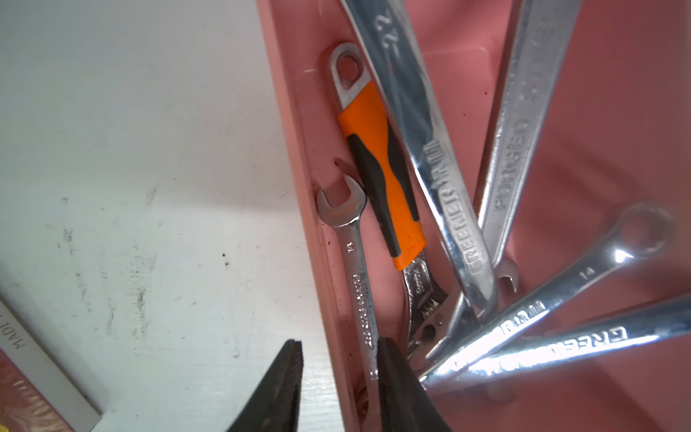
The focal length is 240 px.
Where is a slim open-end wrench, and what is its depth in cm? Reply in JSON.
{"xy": [541, 20], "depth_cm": 8.7}
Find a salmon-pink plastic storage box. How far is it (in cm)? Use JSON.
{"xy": [613, 156], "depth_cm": 11.7}
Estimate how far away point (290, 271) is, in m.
0.154
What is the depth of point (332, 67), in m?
0.131
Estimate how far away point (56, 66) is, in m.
0.128
